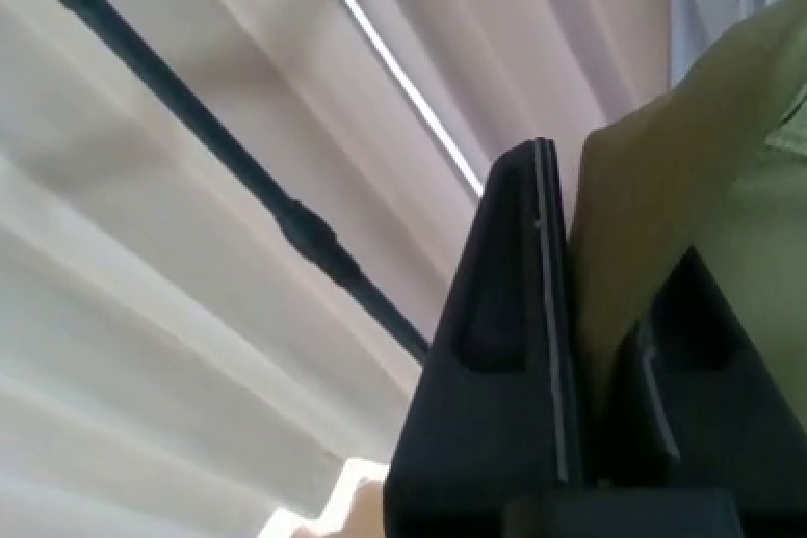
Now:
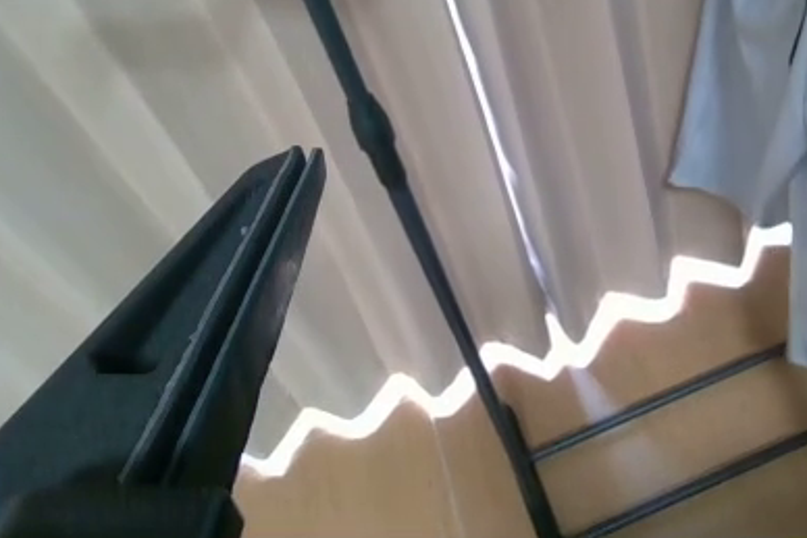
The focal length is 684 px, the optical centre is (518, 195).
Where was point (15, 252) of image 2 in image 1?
[17, 380]
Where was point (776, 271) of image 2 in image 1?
hidden
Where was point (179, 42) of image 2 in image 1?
[115, 153]
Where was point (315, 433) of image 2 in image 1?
[363, 473]
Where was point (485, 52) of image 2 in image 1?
[434, 89]
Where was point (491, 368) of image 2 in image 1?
hidden
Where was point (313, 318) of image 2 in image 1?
[330, 374]
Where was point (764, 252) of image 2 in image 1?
hidden
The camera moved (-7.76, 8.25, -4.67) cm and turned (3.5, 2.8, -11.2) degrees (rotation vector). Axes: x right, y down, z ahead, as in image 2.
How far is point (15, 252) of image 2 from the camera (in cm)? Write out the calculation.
Match in image 1: (17, 380)
Lens distortion: small
With the camera's turn undone = (17, 380) rotated by (-3.5, -2.8, 11.2) degrees = (-77, 323)
Shift in x = -77 - 15 = -92 px
Pixels from centre = -77 - 518 = -595 px
Depth = (focal length * move right - pixels from centre * move ahead) / shift = (684 * (-7.76) - (-595) * (-4.67)) / (-92) = (-5307.84 - 2778.65) / (-92) = -8086.49 / (-92) = 87.9 cm
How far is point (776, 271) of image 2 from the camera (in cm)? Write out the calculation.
Match in image 1: hidden, so can't triangulate
Depth by eye ≈ 135.8 cm
